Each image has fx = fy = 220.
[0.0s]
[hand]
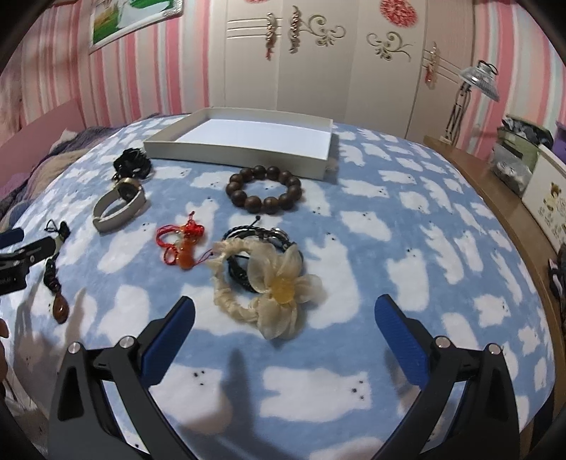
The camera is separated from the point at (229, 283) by 174 millimeters.
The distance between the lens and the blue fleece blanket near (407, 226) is 244 millimeters.
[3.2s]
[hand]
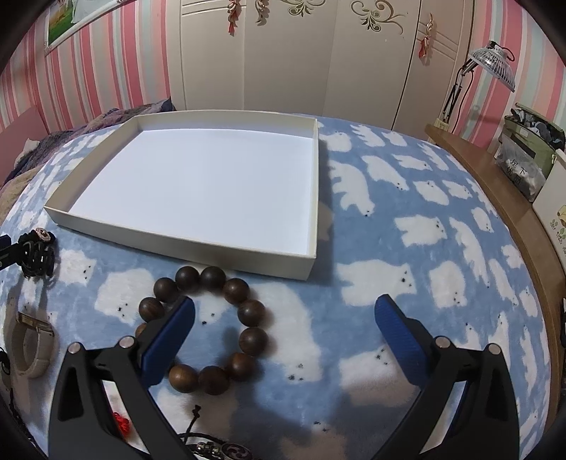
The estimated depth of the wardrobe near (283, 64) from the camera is 787 millimeters.
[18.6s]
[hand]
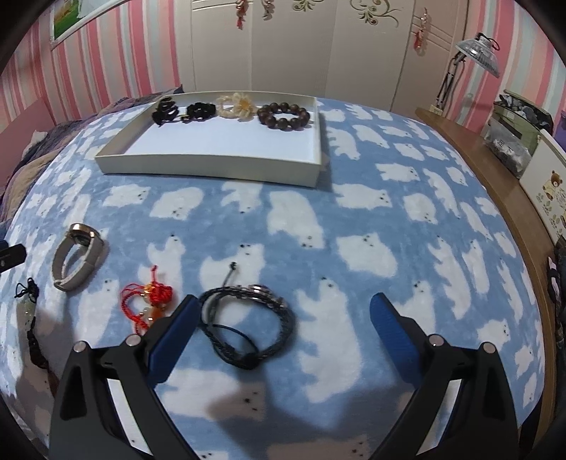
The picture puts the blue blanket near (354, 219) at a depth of 223 millimeters.
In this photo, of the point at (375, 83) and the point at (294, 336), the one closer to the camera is the point at (294, 336).
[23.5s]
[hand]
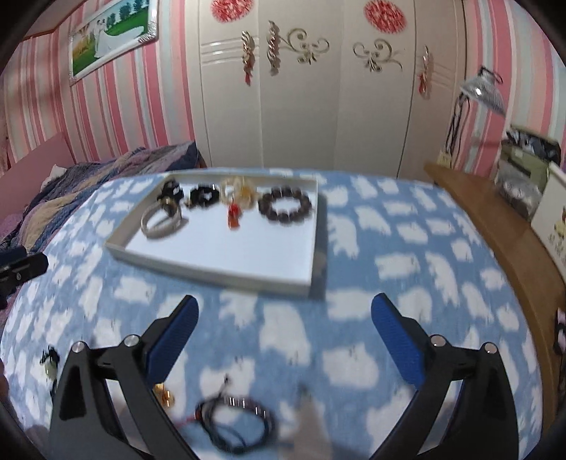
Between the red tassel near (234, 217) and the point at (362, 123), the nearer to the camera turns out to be the red tassel near (234, 217).
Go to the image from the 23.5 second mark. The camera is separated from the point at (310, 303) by 248 millimeters.
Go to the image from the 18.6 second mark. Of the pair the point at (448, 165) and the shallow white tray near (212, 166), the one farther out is the point at (448, 165).
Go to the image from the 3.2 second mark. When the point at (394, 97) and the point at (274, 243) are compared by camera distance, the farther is the point at (394, 97).
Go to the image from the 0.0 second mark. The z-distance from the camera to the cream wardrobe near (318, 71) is 937 millimeters.
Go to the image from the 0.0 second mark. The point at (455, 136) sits 856 millimeters from the camera.
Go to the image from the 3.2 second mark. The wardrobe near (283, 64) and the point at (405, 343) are 1091 millimeters apart.
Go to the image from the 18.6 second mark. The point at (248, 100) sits 343 millimeters from the camera.
